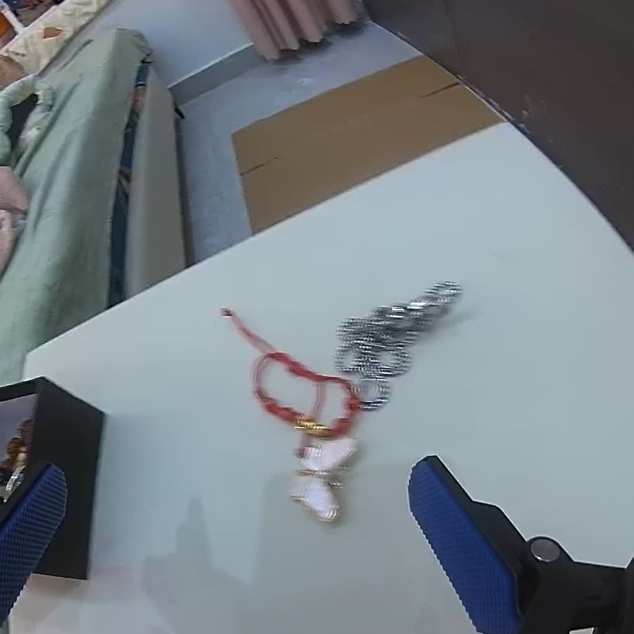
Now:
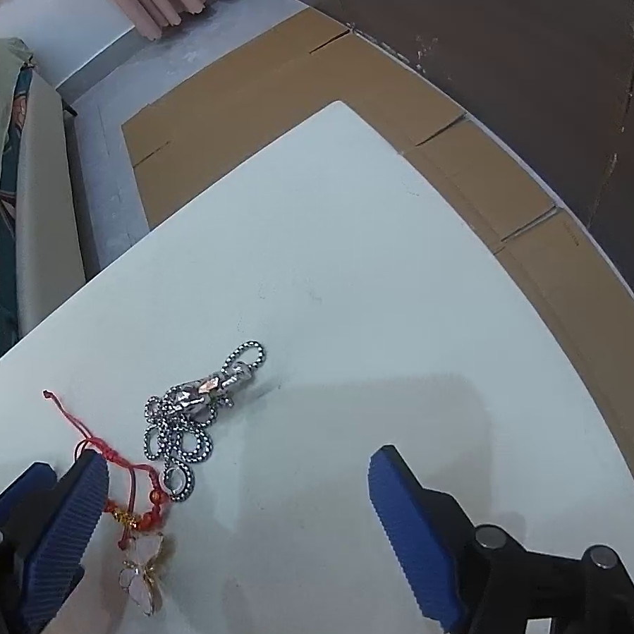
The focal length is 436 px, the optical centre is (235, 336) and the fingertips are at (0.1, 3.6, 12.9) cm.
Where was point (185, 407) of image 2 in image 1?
[393, 322]
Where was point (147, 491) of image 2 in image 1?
[337, 401]
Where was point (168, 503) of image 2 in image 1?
[360, 411]
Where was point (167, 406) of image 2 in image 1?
[371, 323]
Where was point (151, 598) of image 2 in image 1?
[334, 504]
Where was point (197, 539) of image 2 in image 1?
[388, 447]
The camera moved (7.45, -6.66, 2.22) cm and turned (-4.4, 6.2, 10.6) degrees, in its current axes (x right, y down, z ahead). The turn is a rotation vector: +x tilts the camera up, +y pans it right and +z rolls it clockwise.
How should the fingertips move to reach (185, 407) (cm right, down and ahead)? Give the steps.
Same point in image 1: (393, 322)
Lens distortion: small
Corrected for the turn = (393, 322) rotated by (4.4, -6.2, -10.6) degrees = (335, 266)
Parallax in x = 335 - 185 = 150 px
Pixels from centre = 335 - 235 = 100 px
Depth = (focal length * move right - pixels from centre * move ahead) / parallax = (436 * 7.45 - 100 * 2.22) / 150 = (3248.2 - 222) / 150 = 3026.2 / 150 = 20.2 cm
Right of the camera = (x - centre x) * depth / focal length = (185 - 235) * 20.2 / 436 = -2.3 cm
Down from the camera = (y - centre y) * depth / focal length = (407 - 336) * 20.2 / 436 = 3.3 cm
From the fingertips = (right, down, depth) - fingertips = (-2.3, 3.3, 20.2) - (0.1, 3.6, 12.9) = (-2.4, -0.3, 7.3) cm
Between the fingers? no
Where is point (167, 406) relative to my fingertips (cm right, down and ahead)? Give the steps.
Same point in image 1: (371, 323)
Lens distortion: small
Corrected for the turn = (371, 323) rotated by (4.4, -6.2, -10.6) degrees = (314, 270)
Parallax in x = 314 - 167 = 147 px
Pixels from centre = 314 - 235 = 79 px
Depth = (focal length * move right - pixels from centre * move ahead) / parallax = (436 * 7.45 - 79 * 2.22) / 147 = (3248.2 - 175.38) / 147 = 3072.82 / 147 = 20.9 cm
Right of the camera = (x - centre x) * depth / focal length = (167 - 235) * 20.9 / 436 = -3.3 cm
Down from the camera = (y - centre y) * depth / focal length = (406 - 336) * 20.9 / 436 = 3.4 cm
From the fingertips = (right, down, depth) - fingertips = (-3.3, 3.4, 20.9) - (0.1, 3.6, 12.9) = (-3.4, -0.2, 8.0) cm
Between the fingers? no
